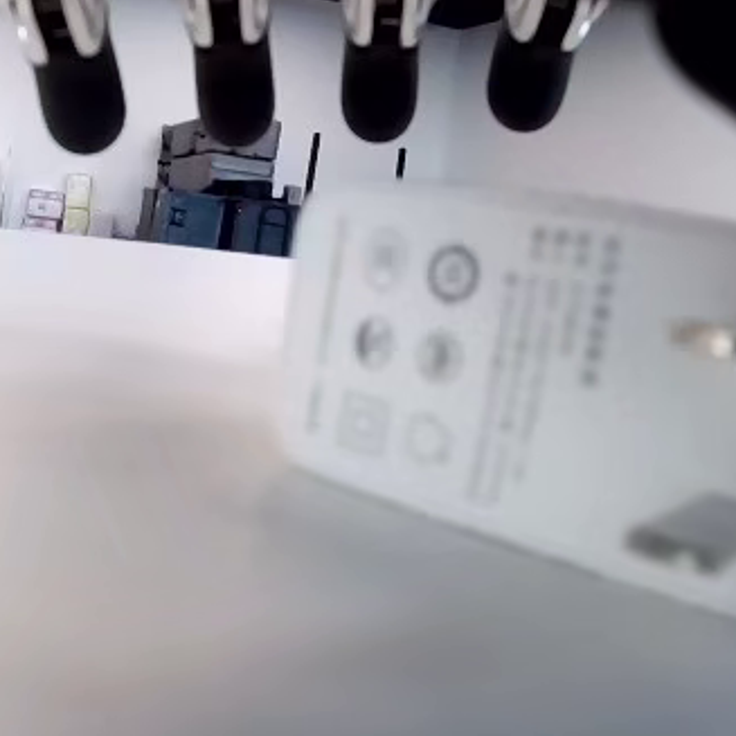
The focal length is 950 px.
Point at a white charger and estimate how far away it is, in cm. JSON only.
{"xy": [604, 399], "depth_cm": 6.2}
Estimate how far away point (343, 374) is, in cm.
7.8
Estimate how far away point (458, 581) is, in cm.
6.3
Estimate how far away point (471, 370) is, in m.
0.07
